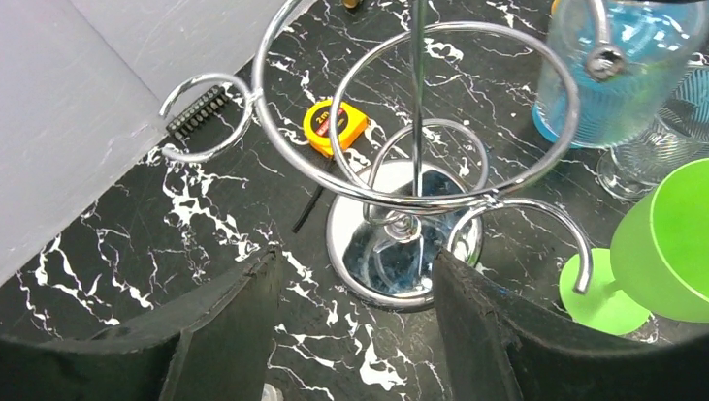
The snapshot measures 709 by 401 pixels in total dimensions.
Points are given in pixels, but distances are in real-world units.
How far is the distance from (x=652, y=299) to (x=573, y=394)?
231 mm

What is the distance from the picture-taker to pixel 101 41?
37.4 centimetres

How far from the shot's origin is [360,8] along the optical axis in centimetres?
52.0

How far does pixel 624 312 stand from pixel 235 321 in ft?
1.17

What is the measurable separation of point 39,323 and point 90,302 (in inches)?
2.15

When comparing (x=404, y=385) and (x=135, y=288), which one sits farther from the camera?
(x=135, y=288)

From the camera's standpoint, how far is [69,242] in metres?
0.45

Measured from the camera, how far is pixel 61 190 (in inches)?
16.93

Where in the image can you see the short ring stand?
[396,272]

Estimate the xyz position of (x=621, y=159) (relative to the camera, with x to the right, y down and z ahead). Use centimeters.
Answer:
(22.0, -3.4, 33.9)

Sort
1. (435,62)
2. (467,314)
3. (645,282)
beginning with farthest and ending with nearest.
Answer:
(435,62)
(645,282)
(467,314)

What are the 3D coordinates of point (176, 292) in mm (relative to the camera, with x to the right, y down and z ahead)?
(-174, 89, 409)

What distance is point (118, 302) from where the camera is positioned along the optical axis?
41.2cm

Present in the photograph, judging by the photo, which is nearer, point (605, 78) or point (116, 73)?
point (605, 78)

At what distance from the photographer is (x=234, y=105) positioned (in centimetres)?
48.8

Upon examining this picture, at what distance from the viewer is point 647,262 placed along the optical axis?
215 mm

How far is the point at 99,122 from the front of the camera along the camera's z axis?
0.42 m

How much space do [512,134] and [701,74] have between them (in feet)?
0.52
